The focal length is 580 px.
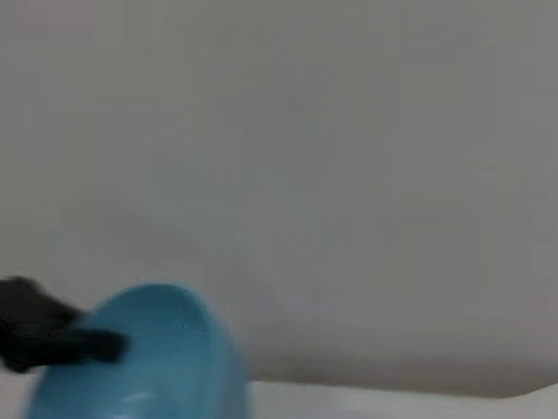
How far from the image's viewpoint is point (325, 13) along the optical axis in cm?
36.0

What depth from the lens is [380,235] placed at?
43.9 centimetres

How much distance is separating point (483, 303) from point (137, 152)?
1.025ft

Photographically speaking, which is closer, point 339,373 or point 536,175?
point 536,175

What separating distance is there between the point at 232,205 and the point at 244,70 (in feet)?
0.416

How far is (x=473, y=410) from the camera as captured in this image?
1.403 ft

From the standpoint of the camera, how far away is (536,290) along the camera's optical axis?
404 millimetres

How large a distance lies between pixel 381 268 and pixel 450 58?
0.179 m

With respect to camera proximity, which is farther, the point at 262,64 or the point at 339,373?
the point at 339,373

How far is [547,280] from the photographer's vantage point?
1.295 feet

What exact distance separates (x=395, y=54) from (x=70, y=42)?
0.276 metres

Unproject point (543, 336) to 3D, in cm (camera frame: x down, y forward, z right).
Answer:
(9.2, 42.3, 19.1)

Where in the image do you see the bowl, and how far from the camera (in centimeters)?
(140, 369), 38.5 centimeters

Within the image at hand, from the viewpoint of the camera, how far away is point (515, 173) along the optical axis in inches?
14.25

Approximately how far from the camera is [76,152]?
0.552 meters

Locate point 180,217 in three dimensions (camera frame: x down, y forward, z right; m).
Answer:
(0.008, 0.536, -0.091)

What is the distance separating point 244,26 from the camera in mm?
391
